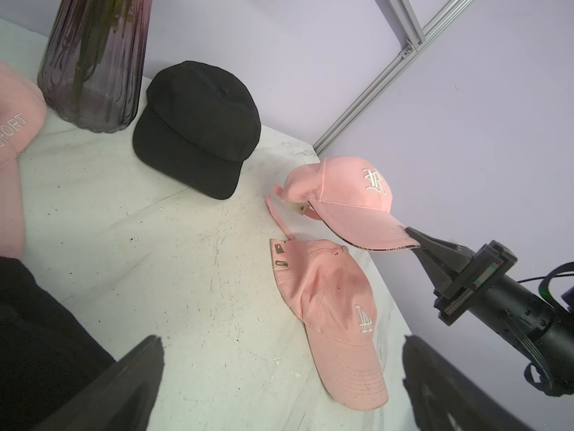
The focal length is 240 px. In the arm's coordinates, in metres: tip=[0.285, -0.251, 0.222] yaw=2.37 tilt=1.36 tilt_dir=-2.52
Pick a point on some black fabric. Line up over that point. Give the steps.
Black fabric: pixel (196, 135)
Going straight down, the gripper lands at: (129, 426)
Error right in the picture ~ -0.063 m (measured parallel to the ground, though from here the point appears right of the landing spot)
Error up in the picture ~ 0.337 m
Picture right, in the arm's axes = (cos(yaw), sin(yaw)) = (cos(2.37), sin(2.37)) = (-0.717, 0.697)
Picture up, in the arm's axes = (-sin(yaw), cos(yaw)) = (-0.697, -0.717)
Move = error right * picture right + error up * picture up = -0.063 * (-0.717, 0.697) + 0.337 * (-0.697, -0.717) = (-0.190, -0.286) m
Target = tip + move = (0.285, -0.251) + (-0.190, -0.286) = (0.095, -0.537) m
Distance to move = sqrt((-0.190)**2 + (-0.286)**2) = 0.343 m
Already lined up (within 0.02 m)? 0.343 >= 0.02, so no
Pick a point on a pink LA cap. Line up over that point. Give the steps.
Pink LA cap: pixel (347, 192)
Going straight down, the gripper lands at: (129, 426)
Error right in the picture ~ 0.158 m
Error up in the picture ~ 0.262 m
Picture right, in the arm's axes = (cos(yaw), sin(yaw)) = (cos(2.37), sin(2.37)) = (-0.717, 0.697)
Picture up, in the arm's axes = (-sin(yaw), cos(yaw)) = (-0.697, -0.717)
Move = error right * picture right + error up * picture up = 0.158 * (-0.717, 0.697) + 0.262 * (-0.697, -0.717) = (-0.296, -0.078) m
Target = tip + move = (0.285, -0.251) + (-0.296, -0.078) = (-0.011, -0.329) m
Distance to move = sqrt((-0.296)**2 + (-0.078)**2) = 0.306 m
Already lined up (within 0.02 m)? 0.306 >= 0.02, so no
